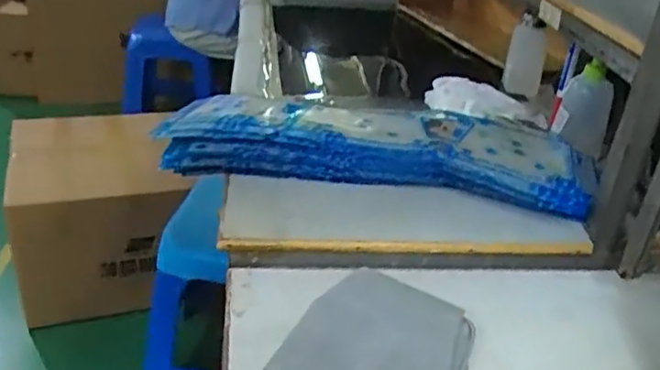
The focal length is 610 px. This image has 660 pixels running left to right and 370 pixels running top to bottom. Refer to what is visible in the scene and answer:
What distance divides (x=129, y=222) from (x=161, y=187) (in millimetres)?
149

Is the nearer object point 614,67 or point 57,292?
point 614,67

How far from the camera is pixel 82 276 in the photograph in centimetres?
156.9

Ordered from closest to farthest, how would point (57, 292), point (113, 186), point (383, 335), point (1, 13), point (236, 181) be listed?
1. point (383, 335)
2. point (236, 181)
3. point (113, 186)
4. point (57, 292)
5. point (1, 13)

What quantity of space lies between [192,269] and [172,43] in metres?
0.825

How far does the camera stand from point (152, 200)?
141.5 centimetres

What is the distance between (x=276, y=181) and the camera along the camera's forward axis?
684mm

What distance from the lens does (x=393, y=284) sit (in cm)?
53.5

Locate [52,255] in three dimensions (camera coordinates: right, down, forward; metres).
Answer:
(-0.686, 0.174, 1.521)

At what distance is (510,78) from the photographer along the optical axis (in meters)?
1.074

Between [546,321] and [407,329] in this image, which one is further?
[546,321]

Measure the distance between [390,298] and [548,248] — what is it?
216mm

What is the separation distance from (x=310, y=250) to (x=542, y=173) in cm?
28.2

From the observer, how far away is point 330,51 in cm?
168.5

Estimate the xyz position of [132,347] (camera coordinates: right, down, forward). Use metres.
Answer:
(-0.555, 0.457, 1.726)

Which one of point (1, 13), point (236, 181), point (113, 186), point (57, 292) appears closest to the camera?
point (236, 181)

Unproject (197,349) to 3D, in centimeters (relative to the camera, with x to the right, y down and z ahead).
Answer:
(-36.9, 45.9, 171.3)

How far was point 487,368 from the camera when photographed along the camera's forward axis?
1.554ft

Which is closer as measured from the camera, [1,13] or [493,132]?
[493,132]

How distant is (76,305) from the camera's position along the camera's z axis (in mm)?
1633

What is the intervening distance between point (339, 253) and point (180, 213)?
702 mm

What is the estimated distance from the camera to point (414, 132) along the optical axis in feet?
2.444

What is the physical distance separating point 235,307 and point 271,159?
217mm
